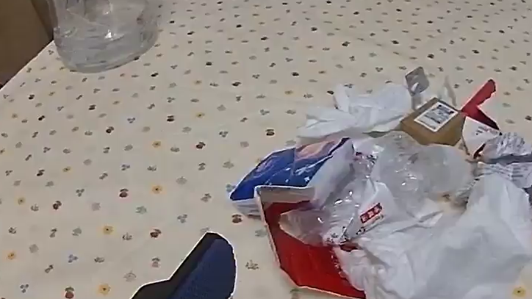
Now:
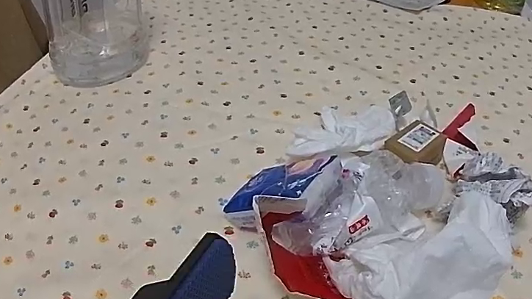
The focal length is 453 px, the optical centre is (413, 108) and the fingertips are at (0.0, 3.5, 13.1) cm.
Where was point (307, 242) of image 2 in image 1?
[317, 231]
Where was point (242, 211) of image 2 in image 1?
[249, 199]
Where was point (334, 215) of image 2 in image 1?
[346, 202]
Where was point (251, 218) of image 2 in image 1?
[257, 207]
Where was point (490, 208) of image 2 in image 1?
[512, 194]
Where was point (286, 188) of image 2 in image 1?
[293, 174]
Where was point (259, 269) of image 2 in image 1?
[268, 260]
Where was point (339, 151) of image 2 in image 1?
[352, 132]
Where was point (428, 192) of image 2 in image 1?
[446, 175]
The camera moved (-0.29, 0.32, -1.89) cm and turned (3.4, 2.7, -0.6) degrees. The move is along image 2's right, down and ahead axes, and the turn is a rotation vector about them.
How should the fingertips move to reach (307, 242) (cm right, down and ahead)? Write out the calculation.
Same point in image 1: (317, 231)
Lens distortion: too large to triangulate
Estimated depth ≈ 25.3 cm
Right of the camera ≈ -6.2 cm
Down from the camera ≈ 7.8 cm
Offset = (right, down, depth) − fingertips = (-6.2, 7.8, 25.3) − (0.0, 3.5, 13.1) = (-6.2, 4.3, 12.2) cm
Would closing now pinch that exact spot? no
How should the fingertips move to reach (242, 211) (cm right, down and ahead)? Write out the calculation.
Same point in image 1: (249, 199)
Lens distortion: too large to triangulate
Estimated depth ≈ 27.3 cm
Right of the camera ≈ -11.0 cm
Down from the camera ≈ 6.7 cm
Offset = (right, down, depth) − fingertips = (-11.0, 6.7, 27.3) − (0.0, 3.5, 13.1) = (-11.0, 3.2, 14.2) cm
Would closing now pinch that exact spot? no
